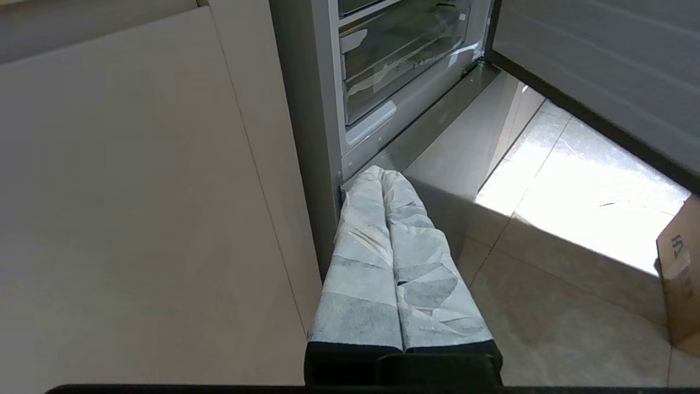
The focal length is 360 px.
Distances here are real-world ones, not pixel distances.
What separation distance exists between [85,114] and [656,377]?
53.06 inches

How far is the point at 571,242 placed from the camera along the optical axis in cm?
127.7

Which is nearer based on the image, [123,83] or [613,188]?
[123,83]

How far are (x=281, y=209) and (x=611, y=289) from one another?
115.3 cm

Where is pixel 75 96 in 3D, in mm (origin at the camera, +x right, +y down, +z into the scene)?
(-226, -87, 286)

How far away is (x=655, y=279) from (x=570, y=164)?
0.594m

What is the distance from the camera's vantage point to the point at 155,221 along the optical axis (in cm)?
38.5

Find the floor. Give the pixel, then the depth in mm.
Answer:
[547, 284], 1163 mm

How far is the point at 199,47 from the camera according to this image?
350 mm

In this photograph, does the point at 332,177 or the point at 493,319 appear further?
the point at 493,319

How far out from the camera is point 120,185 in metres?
0.342

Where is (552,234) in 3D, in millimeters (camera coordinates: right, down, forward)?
(744, 119, 1307)

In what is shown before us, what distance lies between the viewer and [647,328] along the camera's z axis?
3.437ft

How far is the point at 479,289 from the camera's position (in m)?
1.157

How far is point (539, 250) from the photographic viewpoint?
49.54 inches

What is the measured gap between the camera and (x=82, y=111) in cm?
29.5

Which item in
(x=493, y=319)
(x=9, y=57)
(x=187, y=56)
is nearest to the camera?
(x=9, y=57)

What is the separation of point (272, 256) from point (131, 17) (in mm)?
373
